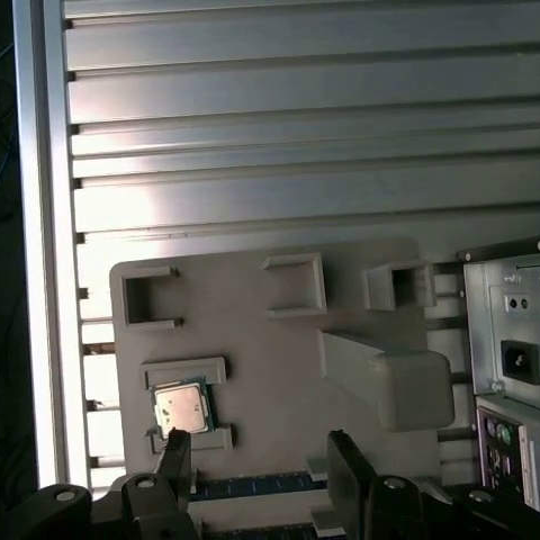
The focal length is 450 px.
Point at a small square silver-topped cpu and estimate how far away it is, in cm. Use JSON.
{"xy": [180, 402], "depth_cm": 29.3}
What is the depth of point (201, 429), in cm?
29.3
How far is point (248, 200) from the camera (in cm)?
31.9
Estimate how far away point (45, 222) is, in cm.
31.7
